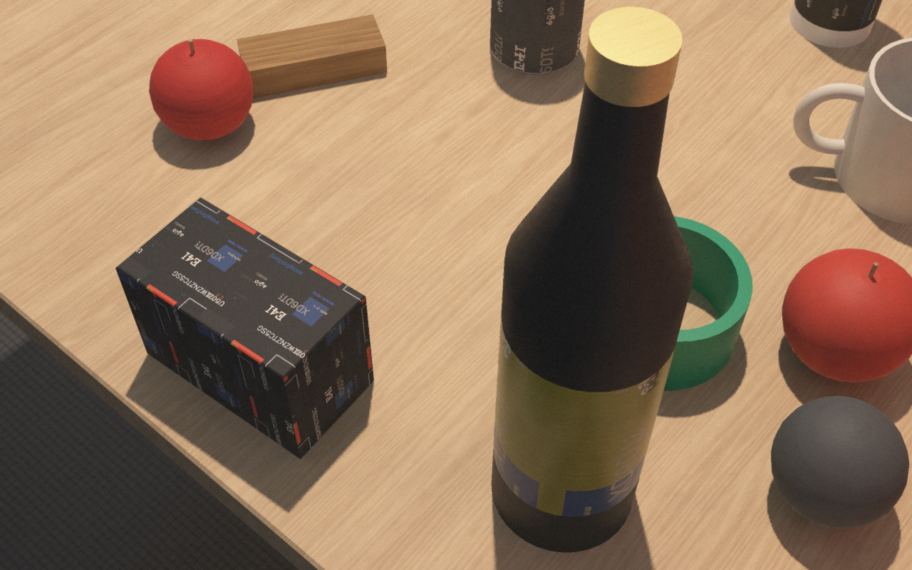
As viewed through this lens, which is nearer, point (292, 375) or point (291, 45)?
point (292, 375)

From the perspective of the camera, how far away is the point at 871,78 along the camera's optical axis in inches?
26.62

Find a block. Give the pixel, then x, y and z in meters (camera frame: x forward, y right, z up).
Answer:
(314,55), at (0.773, -0.099, 0.161)

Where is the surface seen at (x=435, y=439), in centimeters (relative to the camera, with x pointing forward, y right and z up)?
(60.8, -1.1, -8.5)

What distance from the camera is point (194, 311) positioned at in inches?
22.14

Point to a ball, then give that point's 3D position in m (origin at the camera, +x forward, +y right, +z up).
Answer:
[839, 462], at (0.530, 0.185, -0.086)

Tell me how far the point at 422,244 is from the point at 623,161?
0.329 m

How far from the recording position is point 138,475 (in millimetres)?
1280

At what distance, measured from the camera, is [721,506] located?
583 mm

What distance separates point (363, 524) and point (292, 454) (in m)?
0.058

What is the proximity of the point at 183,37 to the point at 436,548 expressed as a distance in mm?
454

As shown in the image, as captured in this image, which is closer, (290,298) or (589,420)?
(589,420)

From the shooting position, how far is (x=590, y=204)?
1.303 ft

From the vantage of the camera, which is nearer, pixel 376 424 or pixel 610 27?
pixel 610 27

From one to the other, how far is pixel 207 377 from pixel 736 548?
0.296m

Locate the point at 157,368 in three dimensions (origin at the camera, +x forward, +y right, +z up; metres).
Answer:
(0.637, -0.172, -0.048)

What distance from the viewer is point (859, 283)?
589 mm

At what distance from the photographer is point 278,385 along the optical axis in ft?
1.796

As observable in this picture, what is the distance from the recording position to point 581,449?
0.485 m
